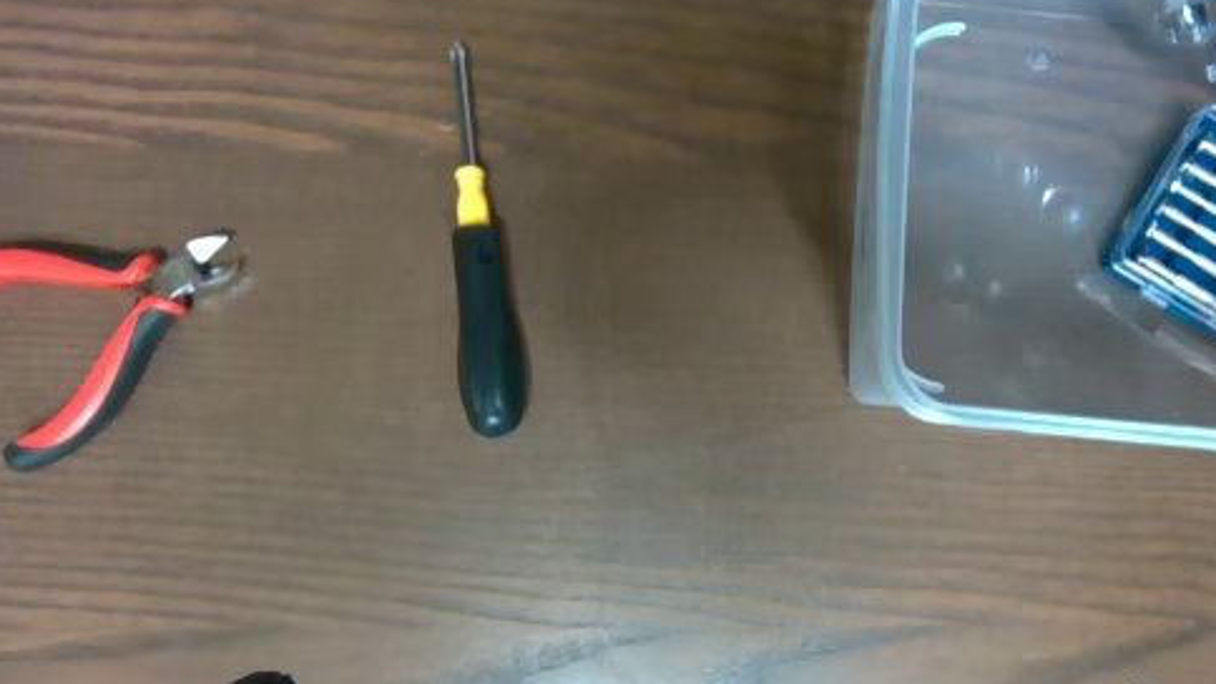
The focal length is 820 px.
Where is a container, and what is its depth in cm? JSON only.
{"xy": [1038, 99], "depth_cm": 32.3}
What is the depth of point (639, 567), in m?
0.311
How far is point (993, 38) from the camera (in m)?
0.323
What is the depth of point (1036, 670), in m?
0.317
